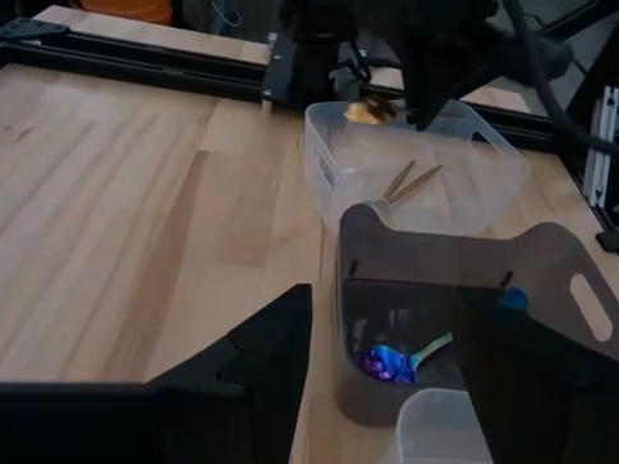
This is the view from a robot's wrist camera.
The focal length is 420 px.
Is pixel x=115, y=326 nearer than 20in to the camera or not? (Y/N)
Y
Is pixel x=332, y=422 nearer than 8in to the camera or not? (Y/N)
N
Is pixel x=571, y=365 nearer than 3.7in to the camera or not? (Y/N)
Y
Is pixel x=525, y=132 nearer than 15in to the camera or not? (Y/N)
N
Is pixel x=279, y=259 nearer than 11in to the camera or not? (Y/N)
N
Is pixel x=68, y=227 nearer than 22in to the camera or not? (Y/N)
Y
